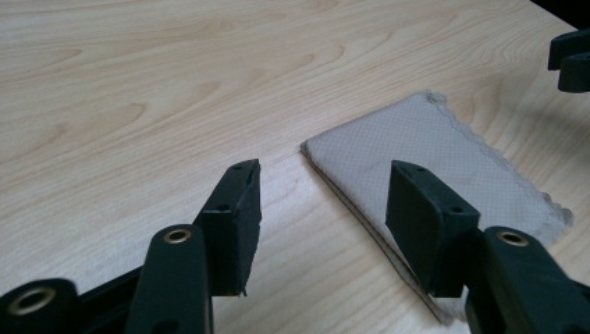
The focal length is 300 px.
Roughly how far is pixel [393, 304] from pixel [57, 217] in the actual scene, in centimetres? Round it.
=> 16 cm
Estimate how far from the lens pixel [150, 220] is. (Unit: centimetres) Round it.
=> 15 cm
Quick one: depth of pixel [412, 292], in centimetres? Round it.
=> 15 cm
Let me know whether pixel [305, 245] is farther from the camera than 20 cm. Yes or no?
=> No
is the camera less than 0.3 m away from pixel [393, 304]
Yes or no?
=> Yes
